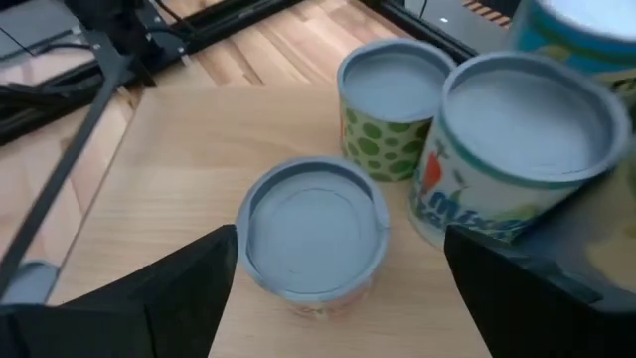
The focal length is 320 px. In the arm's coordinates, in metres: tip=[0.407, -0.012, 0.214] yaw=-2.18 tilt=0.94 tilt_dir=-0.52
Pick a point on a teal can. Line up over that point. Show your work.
Teal can: pixel (579, 31)
Going straight down, the gripper lands at: (348, 261)
Gap right in the image ≈ 0.092 m
Gap up in the image ≈ 0.069 m
Image right, in the arm's axes = (cos(yaw), sin(yaw)) = (cos(-2.18), sin(-2.18)) = (-0.572, -0.820)
Image up, in the arm's axes = (-sin(yaw), cos(yaw)) = (0.820, -0.572)
Move = gap right × image right + gap up × image up = 0.092 × (-0.572, -0.820) + 0.069 × (0.820, -0.572) = (0.004, -0.115) m
Goal = tip + move = (0.407, -0.012) + (0.004, -0.115) = (0.411, -0.127) m
Length of the move = √(0.004² + (-0.115)²) = 0.115 m
Lined up already (within 0.02 m)? 0.115 ≥ 0.02, so no
